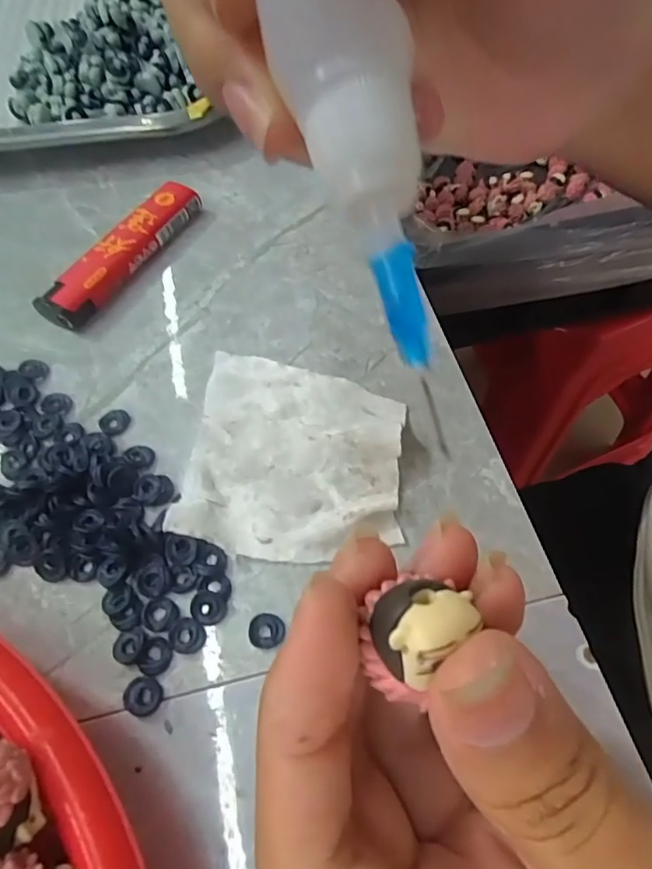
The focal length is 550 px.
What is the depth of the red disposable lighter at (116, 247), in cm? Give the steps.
Edges: (50, 321), (194, 190)
Actual size ~ 7.5 cm
Apparent size = sqrt((194 - 50)**2 + (321 - 190)**2) = 195 px
Distance from the camera = focal length * actual size / apparent size = 550 * 7.5 / 195 = 21.2 cm
